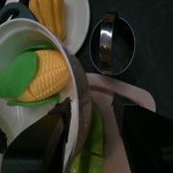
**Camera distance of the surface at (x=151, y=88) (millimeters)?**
217 mm

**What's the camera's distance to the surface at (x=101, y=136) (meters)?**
0.232 m

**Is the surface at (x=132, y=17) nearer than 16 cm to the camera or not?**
no

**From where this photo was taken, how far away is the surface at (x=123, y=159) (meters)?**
0.226 m

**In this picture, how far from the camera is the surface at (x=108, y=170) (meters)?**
0.232 m

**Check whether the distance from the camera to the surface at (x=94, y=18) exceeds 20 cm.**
yes

